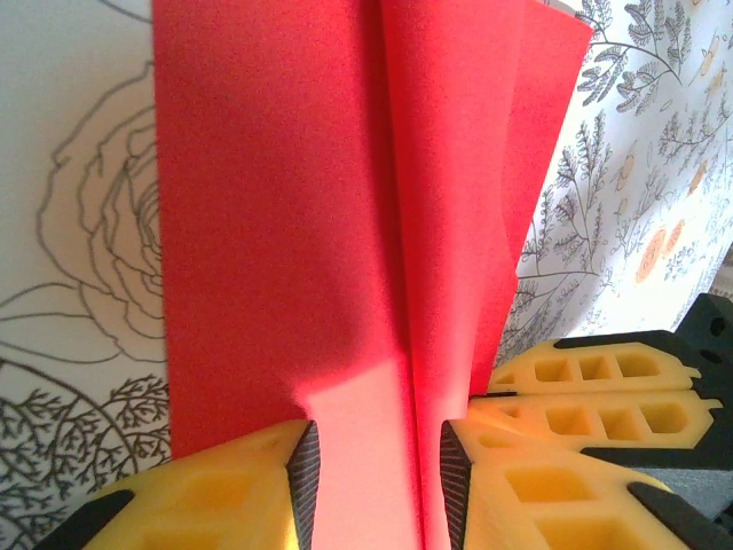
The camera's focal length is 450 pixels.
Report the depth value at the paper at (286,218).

Approximately 7.0 centimetres.

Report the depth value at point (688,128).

Approximately 20.4 centimetres.

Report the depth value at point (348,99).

Approximately 7.0 centimetres.

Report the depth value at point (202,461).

Approximately 7.2 centimetres.

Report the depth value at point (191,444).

Approximately 7.4 centimetres.

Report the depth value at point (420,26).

Approximately 6.7 centimetres.

